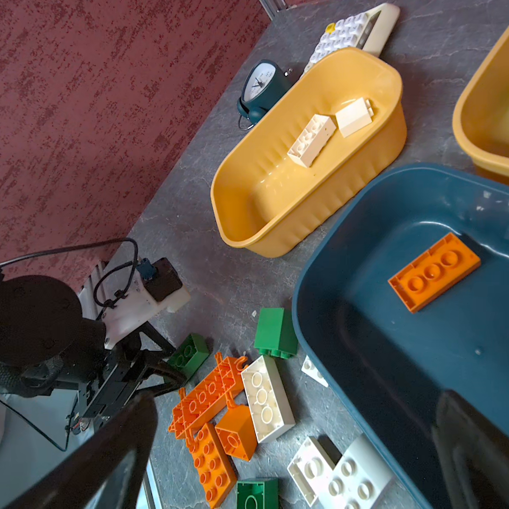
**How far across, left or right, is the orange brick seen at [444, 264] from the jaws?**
Right 5 inches.

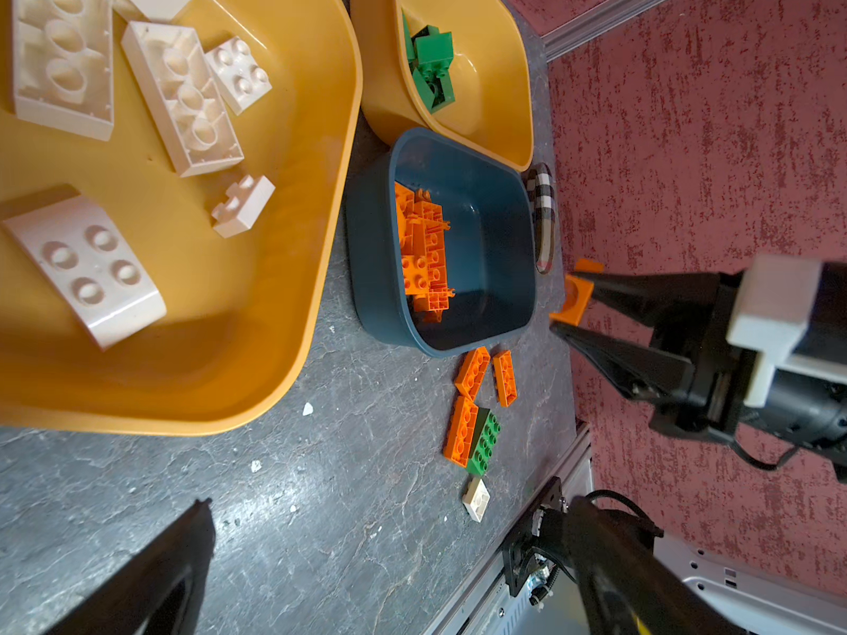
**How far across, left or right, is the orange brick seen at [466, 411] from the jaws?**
Right 3 inches.

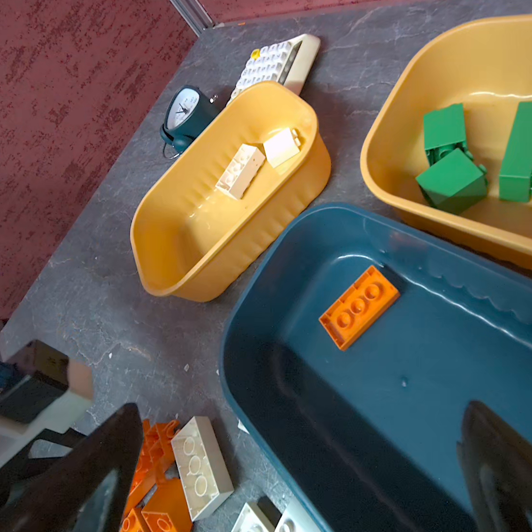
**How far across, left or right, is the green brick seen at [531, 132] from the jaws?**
Right 7 inches.

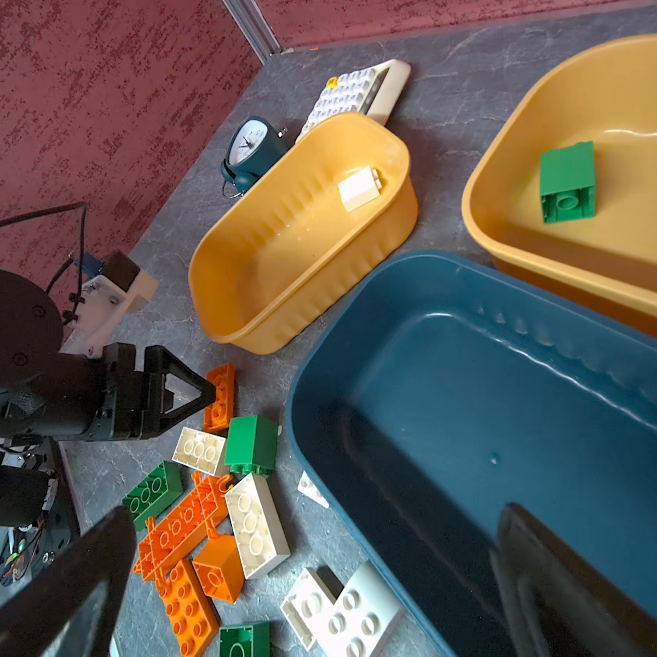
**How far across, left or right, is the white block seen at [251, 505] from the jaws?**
Left 2 inches.

